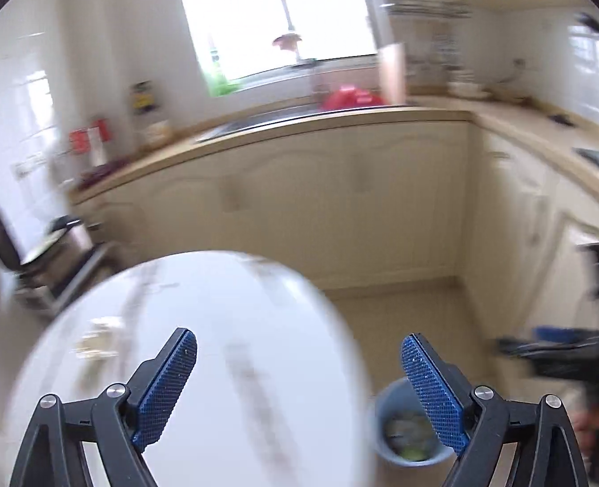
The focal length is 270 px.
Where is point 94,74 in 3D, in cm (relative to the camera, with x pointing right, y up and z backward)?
(-115.0, 98.1, -104.0)

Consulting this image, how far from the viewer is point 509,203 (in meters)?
0.64

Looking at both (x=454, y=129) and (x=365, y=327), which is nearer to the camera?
(x=454, y=129)

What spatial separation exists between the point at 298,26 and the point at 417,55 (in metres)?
0.65

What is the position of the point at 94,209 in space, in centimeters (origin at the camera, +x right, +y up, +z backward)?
(-103.6, 18.6, -114.2)

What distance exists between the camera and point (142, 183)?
1059mm

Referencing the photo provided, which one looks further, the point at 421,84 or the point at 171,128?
the point at 171,128

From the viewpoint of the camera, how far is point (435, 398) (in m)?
0.08

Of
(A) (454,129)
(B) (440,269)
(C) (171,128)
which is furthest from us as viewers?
(C) (171,128)

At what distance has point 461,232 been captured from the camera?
1.06 m

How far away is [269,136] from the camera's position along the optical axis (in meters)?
0.93

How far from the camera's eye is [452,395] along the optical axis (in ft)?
0.23

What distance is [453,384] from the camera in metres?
0.07

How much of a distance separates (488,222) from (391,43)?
3.320 ft

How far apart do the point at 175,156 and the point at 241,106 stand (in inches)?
23.21

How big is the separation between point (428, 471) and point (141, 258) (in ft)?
4.75

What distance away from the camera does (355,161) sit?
3.113ft

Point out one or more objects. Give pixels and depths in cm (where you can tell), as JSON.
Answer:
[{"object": "round white table", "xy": [207, 370]}, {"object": "pale scrap", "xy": [96, 339]}, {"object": "blue bin", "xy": [391, 432], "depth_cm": 67.8}]
